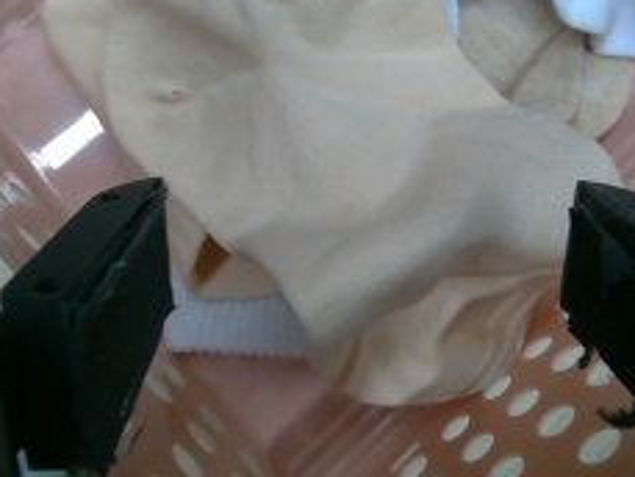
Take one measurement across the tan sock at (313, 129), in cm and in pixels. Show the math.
Actual size ≈ 7.8 cm
Edges: (197, 215), (448, 32)
Apparent size = √((448 − 197)² + (215 − 32)²) = 311 px
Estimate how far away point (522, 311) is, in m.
0.17
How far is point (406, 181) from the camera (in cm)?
13.1
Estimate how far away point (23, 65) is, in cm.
18.3
